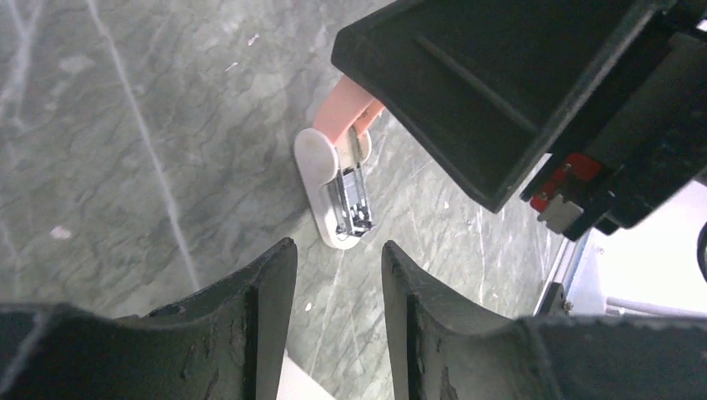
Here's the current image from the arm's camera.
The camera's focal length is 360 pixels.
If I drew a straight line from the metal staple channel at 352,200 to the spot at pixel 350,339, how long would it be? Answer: ~3.3 inches
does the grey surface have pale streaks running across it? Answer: yes, there are pale vein-like streaks across the grey surface.
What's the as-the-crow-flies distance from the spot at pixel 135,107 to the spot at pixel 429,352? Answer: ~5.0 inches
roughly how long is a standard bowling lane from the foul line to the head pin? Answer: it's about 60 feet, or roughly 18 metres.
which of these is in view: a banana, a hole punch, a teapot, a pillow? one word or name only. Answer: punch
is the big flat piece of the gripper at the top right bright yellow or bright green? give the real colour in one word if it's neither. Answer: black
